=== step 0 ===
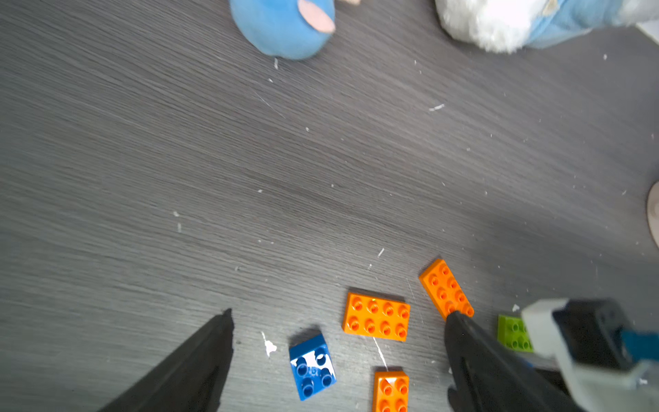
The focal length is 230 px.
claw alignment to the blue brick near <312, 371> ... Left 1.7 centimeters; down 11.2 centimeters.
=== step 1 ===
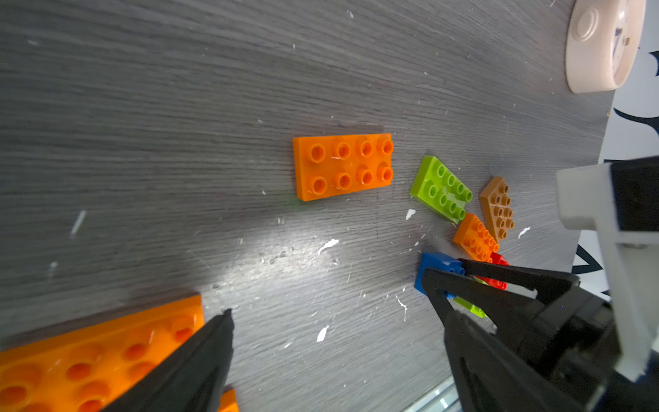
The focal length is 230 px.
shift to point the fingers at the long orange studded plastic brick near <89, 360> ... Left 9.2 centimeters; down 0.2 centimeters.
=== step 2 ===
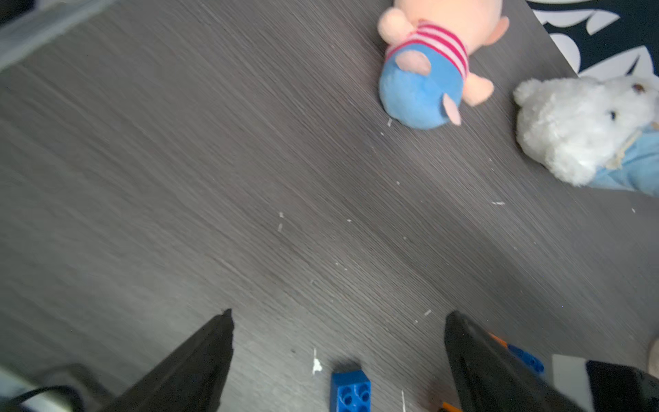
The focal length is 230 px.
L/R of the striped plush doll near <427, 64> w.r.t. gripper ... Right.
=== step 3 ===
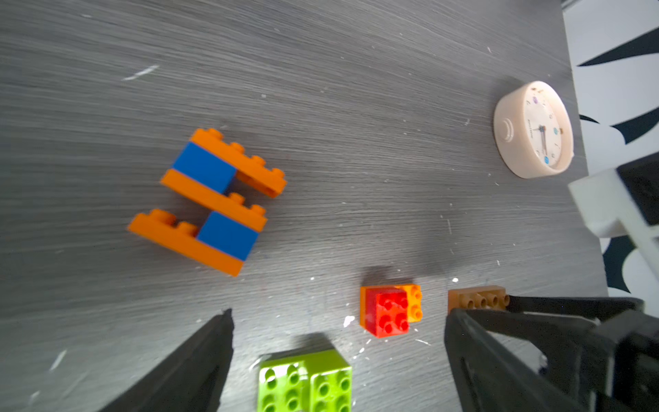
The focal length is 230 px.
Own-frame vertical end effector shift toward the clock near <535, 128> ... Up.
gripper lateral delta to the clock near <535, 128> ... Right 28.5 centimeters.
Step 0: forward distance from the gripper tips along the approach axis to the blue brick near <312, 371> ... 4.5 centimeters.
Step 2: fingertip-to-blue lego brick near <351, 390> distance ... 14.3 centimeters.
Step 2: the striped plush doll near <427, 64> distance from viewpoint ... 19.4 centimeters.
